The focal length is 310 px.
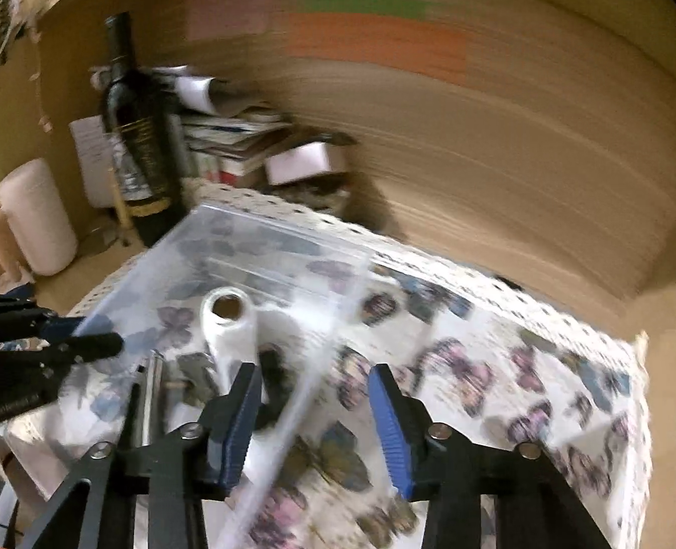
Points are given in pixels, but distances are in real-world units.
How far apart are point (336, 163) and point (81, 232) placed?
0.39m

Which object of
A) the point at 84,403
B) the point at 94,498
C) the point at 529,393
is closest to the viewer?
the point at 94,498

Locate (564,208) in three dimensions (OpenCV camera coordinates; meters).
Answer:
(0.265, -0.082, 0.286)

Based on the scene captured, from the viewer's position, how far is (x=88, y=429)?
16.5cm

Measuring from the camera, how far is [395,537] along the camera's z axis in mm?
148

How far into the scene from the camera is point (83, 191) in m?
0.34

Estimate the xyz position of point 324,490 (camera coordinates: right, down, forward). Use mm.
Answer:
(-7, 143, 171)

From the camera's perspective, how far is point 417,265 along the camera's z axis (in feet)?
1.07

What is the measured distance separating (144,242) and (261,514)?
33.3cm

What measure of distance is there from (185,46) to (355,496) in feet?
1.93

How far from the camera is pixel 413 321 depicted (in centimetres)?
28.7

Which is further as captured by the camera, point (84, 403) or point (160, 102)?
point (160, 102)

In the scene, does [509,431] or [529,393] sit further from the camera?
[529,393]

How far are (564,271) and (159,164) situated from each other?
1.645 ft

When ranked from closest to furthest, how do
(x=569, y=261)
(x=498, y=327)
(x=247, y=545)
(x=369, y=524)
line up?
(x=247, y=545)
(x=369, y=524)
(x=498, y=327)
(x=569, y=261)

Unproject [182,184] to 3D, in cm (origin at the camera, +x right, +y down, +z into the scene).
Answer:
(-18.7, -11.4, 33.4)

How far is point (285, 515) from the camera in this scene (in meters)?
0.15

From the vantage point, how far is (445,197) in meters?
0.35

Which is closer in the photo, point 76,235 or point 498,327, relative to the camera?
point 498,327

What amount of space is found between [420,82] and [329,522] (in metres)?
0.40

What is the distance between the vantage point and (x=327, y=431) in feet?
0.67

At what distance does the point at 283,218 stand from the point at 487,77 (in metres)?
0.28

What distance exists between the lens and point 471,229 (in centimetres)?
36.1
